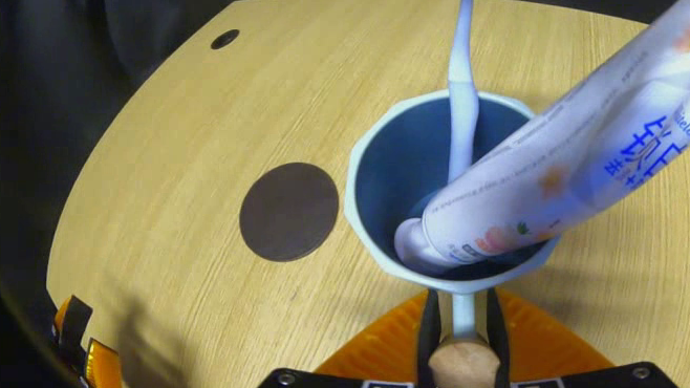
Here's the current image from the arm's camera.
Which is the closer of the two, the surface at <400, 153> or the surface at <219, 357>? -> The surface at <400, 153>
what depth is the cup at pixel <381, 180> at
Answer in mm. A rough figure will do. -> 150 mm
How far is the dark round coaster at pixel <288, 212> to the cup at pixel <381, 180>? Answer in mm. A rough figure will do. -> 109 mm
So how far away from us is the dark round coaster at pixel <288, 212> in this picture? Answer in mm. A rough figure will do. -> 239 mm
Which is at a greater distance from the camera, the surface at <547, 276> or the surface at <545, 208>? -> The surface at <547, 276>
What is the direct line distance between the surface at <400, 153> and the surface at <366, 13>? Answer in mm. A rough figure will do. -> 280 mm
closer to camera: the surface at <535, 84> or the surface at <366, 13>? -> The surface at <535, 84>
